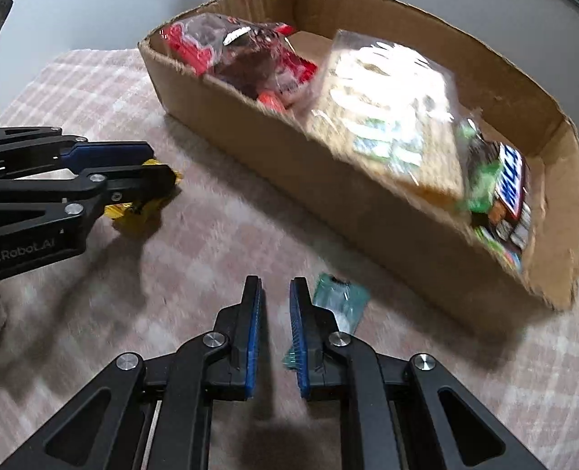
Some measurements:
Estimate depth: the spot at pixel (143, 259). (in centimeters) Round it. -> Estimated at 13 cm.
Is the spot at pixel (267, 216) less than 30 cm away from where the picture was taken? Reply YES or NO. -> YES
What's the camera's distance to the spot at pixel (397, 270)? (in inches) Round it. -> Approximately 5 in.
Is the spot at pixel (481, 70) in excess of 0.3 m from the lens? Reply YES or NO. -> NO
